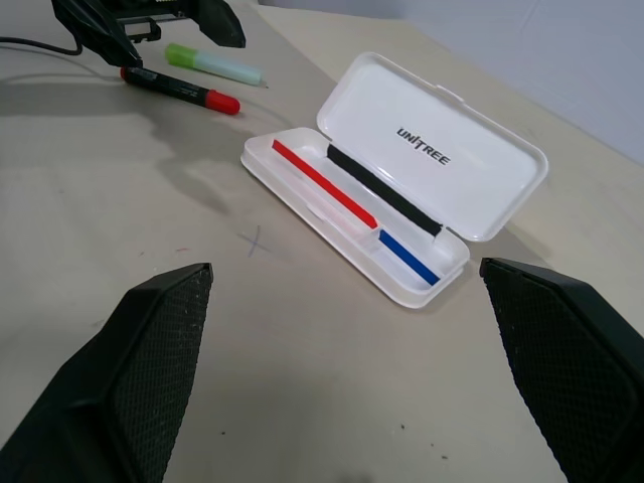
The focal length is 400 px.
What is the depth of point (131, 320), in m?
0.068
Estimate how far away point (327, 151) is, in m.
0.362
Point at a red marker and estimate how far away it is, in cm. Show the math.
Location: (181, 89)
Opposite edges: (121, 71), (238, 107)
Apparent size = √((238 − 121)² + (107 − 71)²) = 122 px
Physical size ≈ 11.3 cm
Distance = focal length × physical size ÷ apparent size = 400 × 11.3 ÷ 122 = 37.0 cm
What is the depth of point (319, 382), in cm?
22.1
